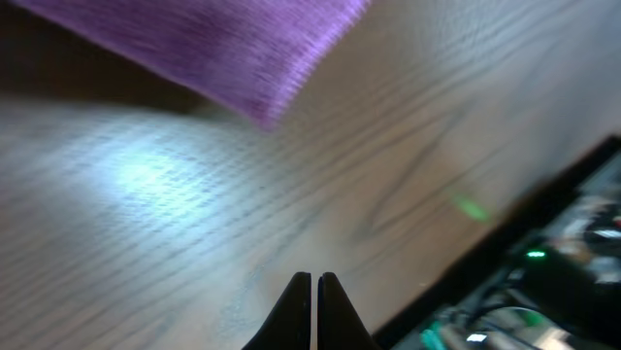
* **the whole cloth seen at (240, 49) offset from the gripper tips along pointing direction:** 3.1 cm
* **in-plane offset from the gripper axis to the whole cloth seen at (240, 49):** left: 2.1 cm, up: 6.5 cm
